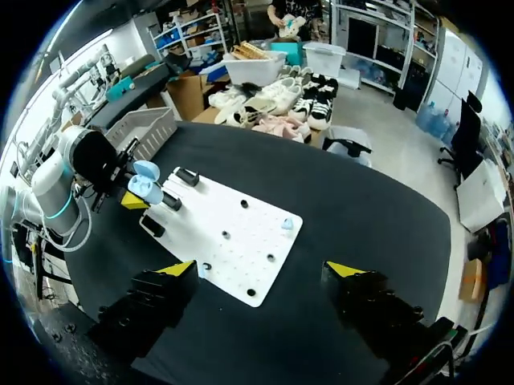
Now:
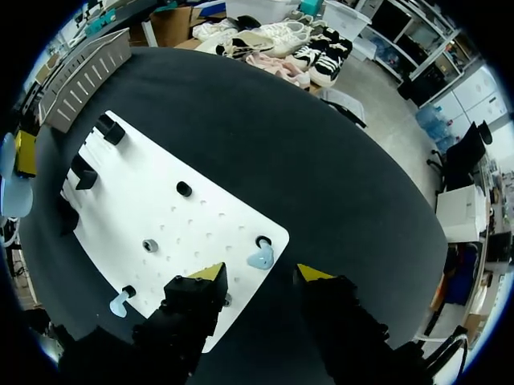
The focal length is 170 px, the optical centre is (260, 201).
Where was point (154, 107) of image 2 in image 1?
[213, 164]
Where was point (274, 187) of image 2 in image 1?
[290, 198]
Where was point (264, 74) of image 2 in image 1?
[274, 138]
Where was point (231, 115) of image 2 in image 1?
[261, 165]
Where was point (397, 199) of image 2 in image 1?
[375, 190]
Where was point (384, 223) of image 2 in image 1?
[367, 207]
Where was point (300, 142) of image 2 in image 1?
[301, 172]
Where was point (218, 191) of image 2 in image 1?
[262, 202]
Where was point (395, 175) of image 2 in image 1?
[371, 176]
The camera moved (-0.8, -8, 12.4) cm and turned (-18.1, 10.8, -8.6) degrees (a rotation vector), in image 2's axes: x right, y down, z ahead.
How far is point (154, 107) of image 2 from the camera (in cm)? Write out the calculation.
In image 1: (213, 164)
Lens distortion: too large to triangulate
Depth ≈ 15.9 cm
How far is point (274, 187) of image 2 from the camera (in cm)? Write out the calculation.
In image 1: (290, 198)
Lens distortion: small
Without the rotation = (290, 198) rotated by (18.1, -10.8, 8.6) degrees = (263, 145)
Disparity in y = 145 - 187 = -42 px
Pixels from centre = 145 - 201 = -56 px
Depth = (focal length × move down - pixels from centre × move ahead) / disparity = (170 × (-8) - (-56) × 12.4) / (-42) = (-1360 - (-694.4)) / (-42) = -665.6 / (-42) = 15.8 cm
